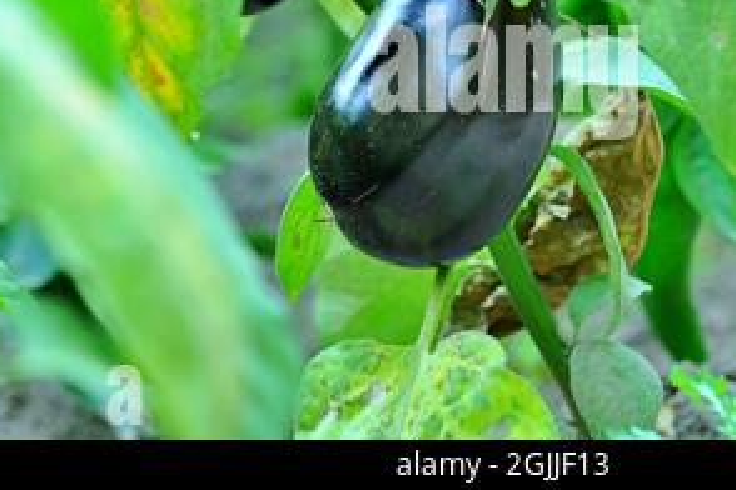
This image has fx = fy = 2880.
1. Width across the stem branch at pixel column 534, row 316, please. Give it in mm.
About 12mm
